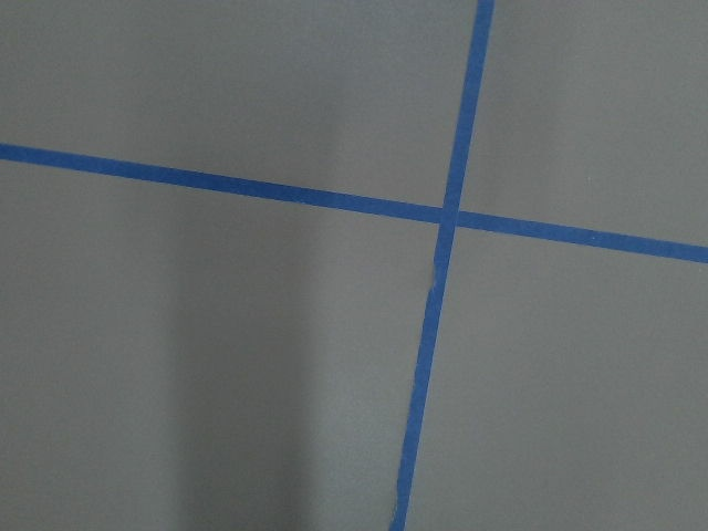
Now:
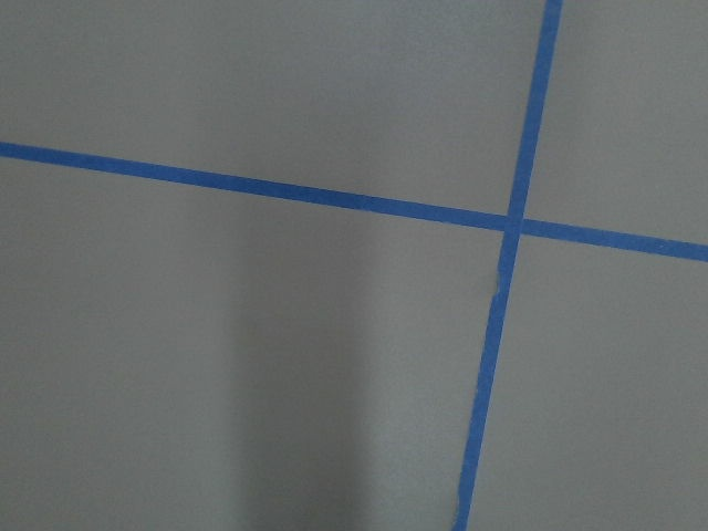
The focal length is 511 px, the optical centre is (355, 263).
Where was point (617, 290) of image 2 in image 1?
[551, 282]
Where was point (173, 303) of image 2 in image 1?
[98, 301]
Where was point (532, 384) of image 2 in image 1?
[469, 377]
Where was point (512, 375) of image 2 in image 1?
[449, 368]
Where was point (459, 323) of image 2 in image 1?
[396, 317]
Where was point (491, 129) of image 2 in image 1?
[426, 120]
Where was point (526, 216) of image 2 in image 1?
[461, 208]
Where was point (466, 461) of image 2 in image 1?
[404, 456]
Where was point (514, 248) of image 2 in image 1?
[450, 240]
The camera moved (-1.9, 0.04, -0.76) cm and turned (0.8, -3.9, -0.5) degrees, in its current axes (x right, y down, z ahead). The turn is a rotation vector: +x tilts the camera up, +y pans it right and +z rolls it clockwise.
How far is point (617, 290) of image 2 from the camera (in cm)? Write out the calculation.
In image 1: (551, 282)
Lens distortion: small
With the camera's turn undone = (551, 282) rotated by (-0.8, 3.9, 0.5) degrees = (592, 292)
Parallax in x = 592 - 617 = -25 px
Pixels from centre = 592 - 355 = 237 px
Depth = (focal length * move right - pixels from centre * move ahead) / parallax = (511 * (-1.9) - 237 * (-0.76)) / (-25) = (-970.9 - (-180.12)) / (-25) = -790.78 / (-25) = 31.6 cm
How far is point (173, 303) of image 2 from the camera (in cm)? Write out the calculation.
In image 1: (98, 301)
Lens distortion: small
With the camera's turn undone = (98, 301) rotated by (-0.8, 3.9, 0.5) degrees = (140, 305)
Parallax in x = 140 - 173 = -33 px
Pixels from centre = 140 - 355 = -215 px
Depth = (focal length * move right - pixels from centre * move ahead) / parallax = (511 * (-1.9) - (-215) * (-0.76)) / (-33) = (-970.9 - 163.4) / (-33) = -1134.3 / (-33) = 34.4 cm
